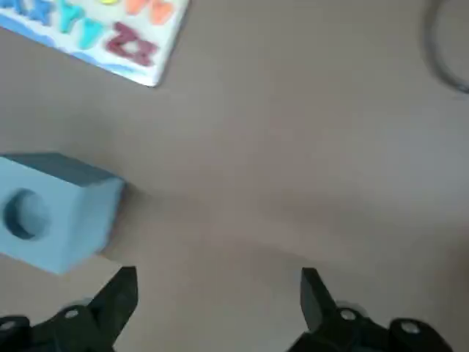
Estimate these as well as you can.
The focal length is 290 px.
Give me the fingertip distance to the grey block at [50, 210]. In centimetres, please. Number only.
20
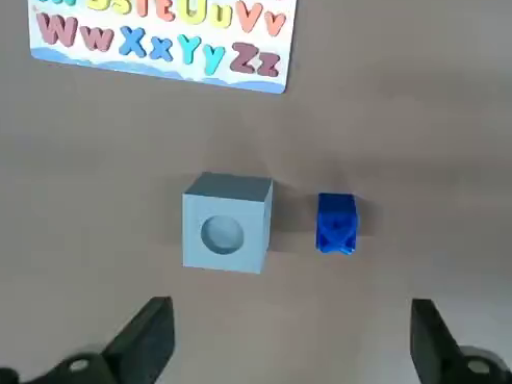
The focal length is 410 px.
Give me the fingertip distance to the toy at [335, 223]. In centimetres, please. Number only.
30
